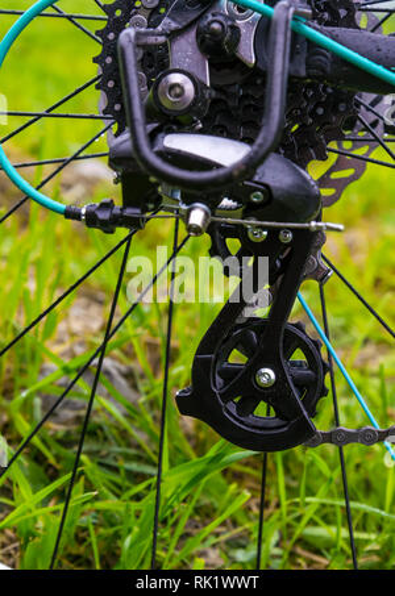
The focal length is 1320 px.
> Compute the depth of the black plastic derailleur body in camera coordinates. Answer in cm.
~54 centimetres
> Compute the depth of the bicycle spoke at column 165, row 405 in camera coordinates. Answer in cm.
~61 centimetres
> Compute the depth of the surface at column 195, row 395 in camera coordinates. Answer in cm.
~55 centimetres
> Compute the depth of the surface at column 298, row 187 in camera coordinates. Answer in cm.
~50 centimetres
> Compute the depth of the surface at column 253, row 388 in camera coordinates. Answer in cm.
~54 centimetres
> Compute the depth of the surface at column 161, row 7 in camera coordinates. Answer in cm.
~54 centimetres
